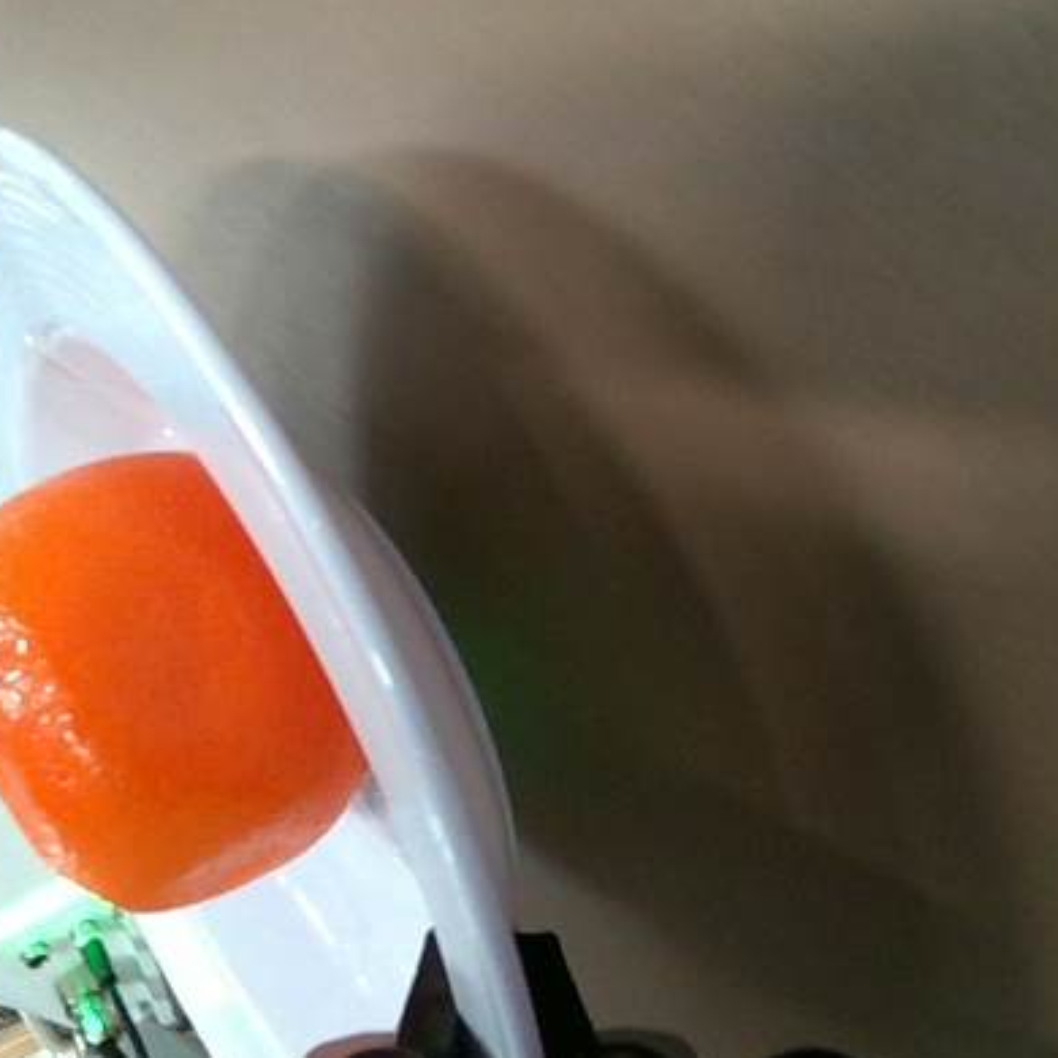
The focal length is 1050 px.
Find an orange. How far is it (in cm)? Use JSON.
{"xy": [153, 717], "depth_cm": 14.3}
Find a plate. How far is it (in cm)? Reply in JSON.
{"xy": [69, 351], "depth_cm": 18.4}
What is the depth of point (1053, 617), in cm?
9.9
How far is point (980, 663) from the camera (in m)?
0.107
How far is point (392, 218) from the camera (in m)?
0.164
